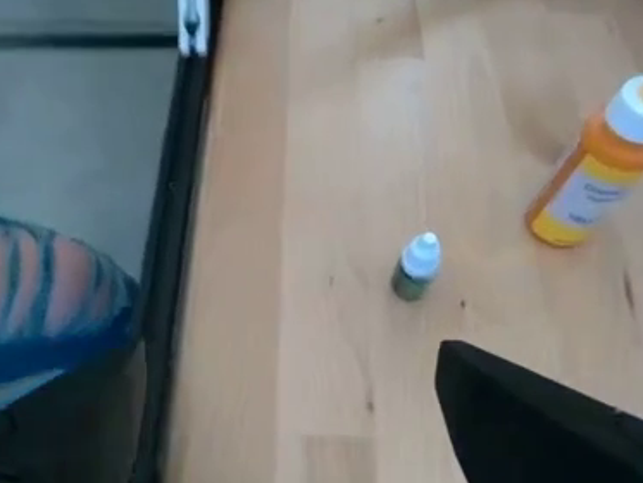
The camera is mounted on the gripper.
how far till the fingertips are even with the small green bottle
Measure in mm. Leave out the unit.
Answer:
158
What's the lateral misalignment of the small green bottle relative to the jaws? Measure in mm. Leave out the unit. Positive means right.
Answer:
74
